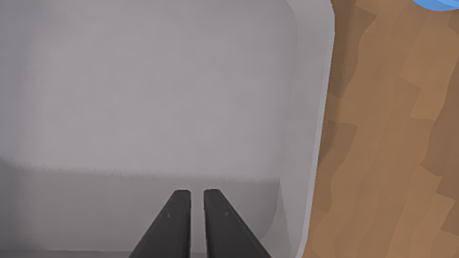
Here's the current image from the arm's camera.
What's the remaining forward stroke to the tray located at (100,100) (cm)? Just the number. 9.6
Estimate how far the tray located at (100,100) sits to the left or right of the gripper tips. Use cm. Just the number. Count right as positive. -6.5
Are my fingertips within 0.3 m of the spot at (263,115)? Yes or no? yes
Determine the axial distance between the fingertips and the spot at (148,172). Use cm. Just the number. 9.8
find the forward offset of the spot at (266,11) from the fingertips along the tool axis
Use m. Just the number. 0.116
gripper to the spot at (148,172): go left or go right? left
